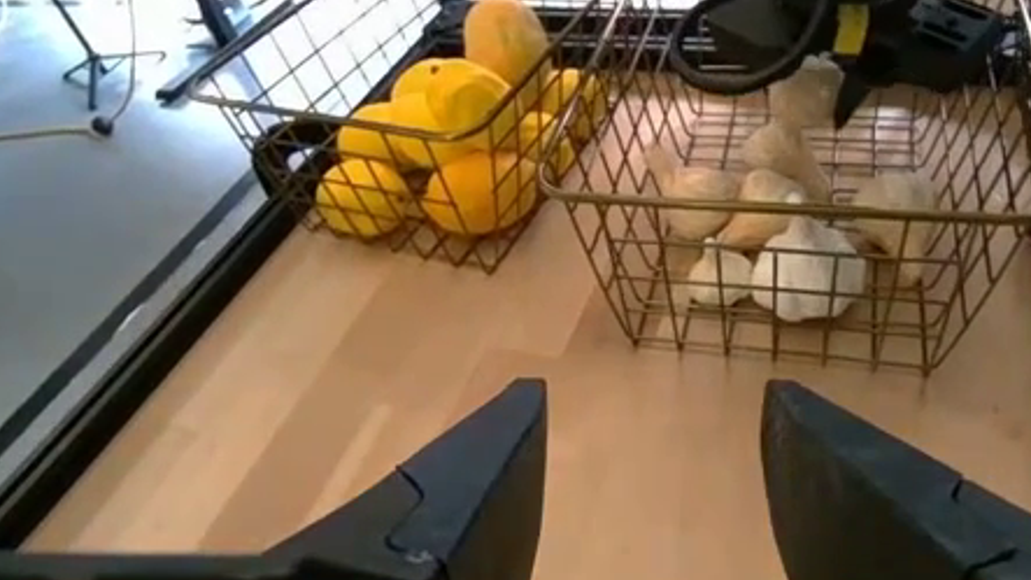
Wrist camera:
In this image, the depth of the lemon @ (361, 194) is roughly 49.8 cm.
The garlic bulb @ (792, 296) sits 40.2 cm from the camera.
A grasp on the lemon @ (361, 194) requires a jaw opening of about 6.4 cm.
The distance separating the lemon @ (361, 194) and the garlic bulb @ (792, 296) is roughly 28.3 cm.
